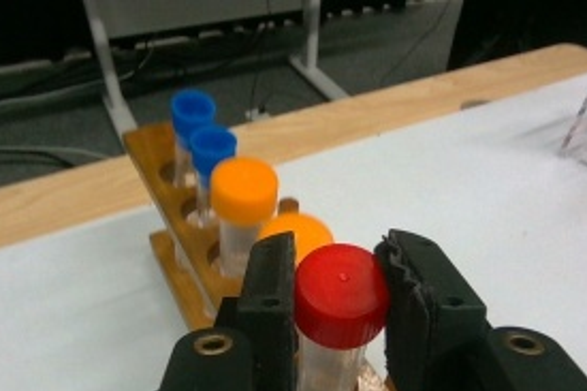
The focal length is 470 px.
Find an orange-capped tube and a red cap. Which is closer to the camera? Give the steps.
Orange-capped tube: pixel (244, 176), depth ≈ 14.2 cm
Red cap: pixel (342, 287), depth ≈ 8.6 cm
Compare the depths: 8.6 < 14.2
Closer to the camera: red cap
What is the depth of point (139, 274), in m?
0.28
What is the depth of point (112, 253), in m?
0.29
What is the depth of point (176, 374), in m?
0.06
